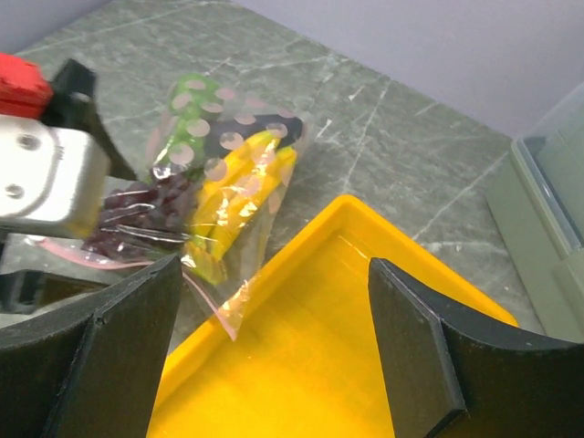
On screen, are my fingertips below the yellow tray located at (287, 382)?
No.

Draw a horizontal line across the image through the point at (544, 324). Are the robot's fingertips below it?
No.

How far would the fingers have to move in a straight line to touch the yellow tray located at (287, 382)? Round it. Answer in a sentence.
From the fingertips, the distance to the yellow tray comes to 32 cm.

